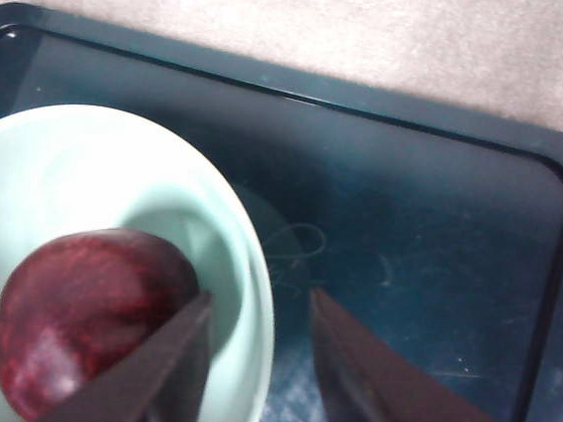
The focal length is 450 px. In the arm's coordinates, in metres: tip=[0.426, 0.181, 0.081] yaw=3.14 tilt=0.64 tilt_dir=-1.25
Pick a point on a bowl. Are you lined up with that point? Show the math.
Bowl: pixel (45, 173)
Spot straight below the gripper: (263, 304)
Offset right in the picture ≈ -0.075 m
Offset up in the picture ≈ 0.042 m
Picture right, in the arm's axes = (cos(yaw), sin(yaw)) = (cos(3.14), sin(3.14)) = (-1.000, 0.002)
Picture up, in the arm's axes = (-sin(yaw), cos(yaw)) = (-0.002, -1.000)
Move = offset right · picture right + offset up · picture up = -0.075 · (-1.000, 0.002) + 0.042 · (-0.002, -1.000) = (0.075, -0.042) m
Goal = tip + move = (0.426, 0.181) + (0.075, -0.042) = (0.501, 0.139) m
Distance to move = √(0.075² + (-0.042)²) = 0.086 m
Lined up (within 0.02 m)? 0.086 ≥ 0.02, so no
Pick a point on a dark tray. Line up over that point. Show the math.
Dark tray: pixel (418, 208)
Spot straight below the gripper: (263, 304)
Offset right in the picture ≈ 0.047 m
Offset up in the picture ≈ 0.033 m
Picture right, in the arm's axes = (cos(yaw), sin(yaw)) = (cos(3.14), sin(3.14)) = (-1.000, 0.002)
Picture up, in the arm's axes = (-sin(yaw), cos(yaw)) = (-0.002, -1.000)
Move = offset right · picture right + offset up · picture up = 0.047 · (-1.000, 0.002) + 0.033 · (-0.002, -1.000) = (-0.047, -0.033) m
Goal = tip + move = (0.426, 0.181) + (-0.047, -0.033) = (0.379, 0.148) m
Distance to move = √((-0.047)² + (-0.033)²) = 0.057 m
Already lined up (within 0.02 m)? 0.057 ≥ 0.02, so no
